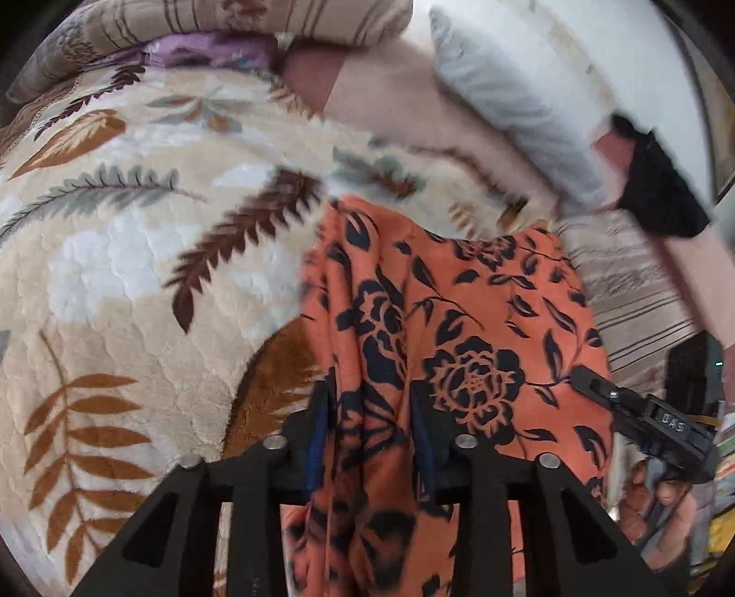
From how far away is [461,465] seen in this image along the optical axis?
0.207 feet

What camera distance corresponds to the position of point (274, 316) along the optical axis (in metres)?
0.190

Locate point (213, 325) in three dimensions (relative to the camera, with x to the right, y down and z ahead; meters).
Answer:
(-0.099, 0.016, 0.164)

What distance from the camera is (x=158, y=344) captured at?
137 mm

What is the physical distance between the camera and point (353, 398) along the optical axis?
90mm

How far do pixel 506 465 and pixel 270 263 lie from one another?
0.203 metres

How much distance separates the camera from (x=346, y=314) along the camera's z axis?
0.346 feet

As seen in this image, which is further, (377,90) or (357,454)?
(377,90)

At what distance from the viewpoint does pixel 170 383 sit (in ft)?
0.428

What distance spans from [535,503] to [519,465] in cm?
1.3

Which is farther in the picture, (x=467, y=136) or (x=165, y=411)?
(x=467, y=136)

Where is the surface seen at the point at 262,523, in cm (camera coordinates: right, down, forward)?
(-2.1, 4.5, 4.1)

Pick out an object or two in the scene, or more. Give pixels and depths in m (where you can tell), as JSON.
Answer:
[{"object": "leaf-print blanket", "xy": [136, 275], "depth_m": 0.148}, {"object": "striped bolster", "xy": [229, 19]}, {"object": "purple cloth", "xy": [205, 48]}, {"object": "grey pillow", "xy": [506, 99], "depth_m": 0.374}, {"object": "orange garment", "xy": [470, 320]}, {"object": "black cloth", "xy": [660, 191]}]

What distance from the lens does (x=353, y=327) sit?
0.338 ft

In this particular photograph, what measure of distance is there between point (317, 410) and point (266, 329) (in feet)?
0.369

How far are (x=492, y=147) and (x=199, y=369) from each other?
62.7cm

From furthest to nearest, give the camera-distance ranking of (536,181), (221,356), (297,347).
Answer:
(536,181), (297,347), (221,356)

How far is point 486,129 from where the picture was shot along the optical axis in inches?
18.78
